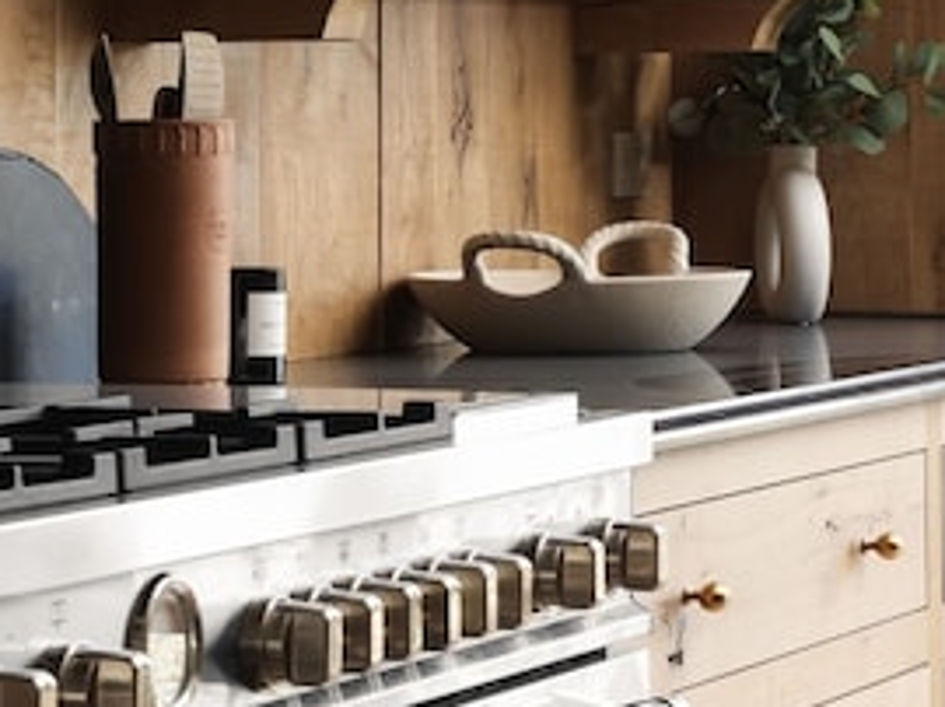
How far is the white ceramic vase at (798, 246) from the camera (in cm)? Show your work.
Endpoints: (793, 144), (792, 325)
True span ≈ 19.1 cm
Span in the image = √((793 - 792)² + (325 - 144)²) = 181 px
Focal length ≈ 3490 px
Distance = focal length · true span / span in the image = 3490 · 19.1 / 181 = 368.3 cm
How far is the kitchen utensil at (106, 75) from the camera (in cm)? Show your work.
Endpoints: (97, 37), (108, 125)
True span ≈ 6.9 cm
Span in the image = √((108 - 97)² + (125 - 37)²) = 89 px
Distance = focal length · true span / span in the image = 3490 · 6.9 / 89 = 270.6 cm
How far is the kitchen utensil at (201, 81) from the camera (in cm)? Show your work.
Endpoints: (201, 31), (200, 122)
True span ≈ 7.0 cm
Span in the image = √((201 - 200)² + (122 - 31)²) = 91 px
Distance = focal length · true span / span in the image = 3490 · 7.0 / 91 = 268.5 cm
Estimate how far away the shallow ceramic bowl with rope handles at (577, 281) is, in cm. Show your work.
Endpoints: (407, 287), (752, 281)
True span ≈ 31.2 cm
Span in the image = √((752 - 407)² + (287 - 281)²) = 345 px
Distance = focal length · true span / span in the image = 3490 · 31.2 / 345 = 315.6 cm
